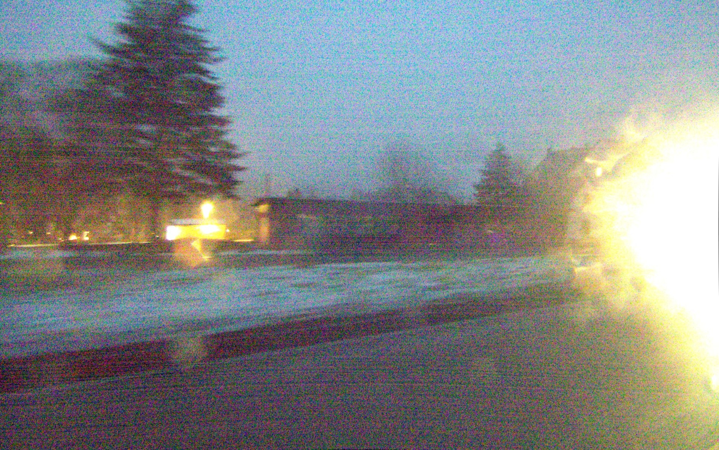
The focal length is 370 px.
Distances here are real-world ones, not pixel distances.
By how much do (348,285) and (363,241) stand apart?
83.2 ft

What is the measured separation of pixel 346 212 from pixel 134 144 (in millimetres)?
17127

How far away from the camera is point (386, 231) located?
42811 millimetres

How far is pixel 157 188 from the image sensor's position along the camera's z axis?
89.8 feet

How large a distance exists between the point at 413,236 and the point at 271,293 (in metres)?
28.9

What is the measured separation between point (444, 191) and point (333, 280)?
2108 inches

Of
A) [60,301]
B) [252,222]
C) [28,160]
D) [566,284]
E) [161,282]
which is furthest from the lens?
[252,222]

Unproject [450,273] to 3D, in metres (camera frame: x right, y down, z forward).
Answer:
(2.87, 1.44, 11.98)

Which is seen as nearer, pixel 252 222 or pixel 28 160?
pixel 28 160

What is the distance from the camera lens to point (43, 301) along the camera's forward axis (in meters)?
7.14

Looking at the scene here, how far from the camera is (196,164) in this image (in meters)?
30.4

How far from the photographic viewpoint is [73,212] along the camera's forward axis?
2956 cm

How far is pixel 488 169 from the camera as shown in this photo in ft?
226

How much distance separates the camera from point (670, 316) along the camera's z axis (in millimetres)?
6583

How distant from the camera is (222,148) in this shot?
2638 cm

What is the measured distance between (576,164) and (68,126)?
63.8 meters

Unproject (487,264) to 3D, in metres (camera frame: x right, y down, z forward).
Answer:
(5.50, 1.58, 16.24)

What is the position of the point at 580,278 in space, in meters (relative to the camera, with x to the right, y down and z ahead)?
(5.91, 1.31, 9.98)

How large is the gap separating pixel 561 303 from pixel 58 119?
1299 inches

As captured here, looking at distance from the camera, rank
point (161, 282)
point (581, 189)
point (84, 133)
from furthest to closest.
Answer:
point (581, 189) → point (84, 133) → point (161, 282)

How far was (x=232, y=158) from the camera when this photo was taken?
88.3 feet

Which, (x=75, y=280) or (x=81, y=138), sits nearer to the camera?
(x=75, y=280)
